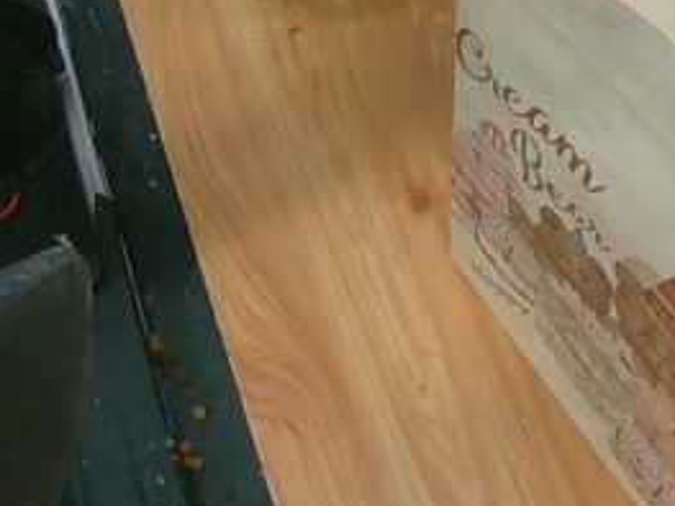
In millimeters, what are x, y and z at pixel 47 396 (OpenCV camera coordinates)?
(-34, 17, 140)

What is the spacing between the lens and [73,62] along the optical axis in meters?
0.629

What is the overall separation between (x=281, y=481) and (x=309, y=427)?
27 mm

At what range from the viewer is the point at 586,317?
0.437 metres

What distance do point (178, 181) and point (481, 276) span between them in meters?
0.171

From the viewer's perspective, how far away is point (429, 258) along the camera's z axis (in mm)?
556

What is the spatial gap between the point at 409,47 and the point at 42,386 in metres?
0.501

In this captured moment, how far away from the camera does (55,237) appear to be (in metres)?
0.569

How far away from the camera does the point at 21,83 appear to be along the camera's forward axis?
511 millimetres

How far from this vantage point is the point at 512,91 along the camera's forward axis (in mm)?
373

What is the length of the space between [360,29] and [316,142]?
0.079m

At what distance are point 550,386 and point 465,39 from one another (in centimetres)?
20.2

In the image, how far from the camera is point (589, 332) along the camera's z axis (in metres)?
0.443

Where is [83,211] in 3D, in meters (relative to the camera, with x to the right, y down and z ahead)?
(-0.126, -0.022, 0.575)

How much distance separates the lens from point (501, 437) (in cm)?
51.3

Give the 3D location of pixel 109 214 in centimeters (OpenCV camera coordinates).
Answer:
(-11.6, -2.1, 58.6)

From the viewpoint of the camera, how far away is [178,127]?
602 millimetres

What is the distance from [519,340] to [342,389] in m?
0.087
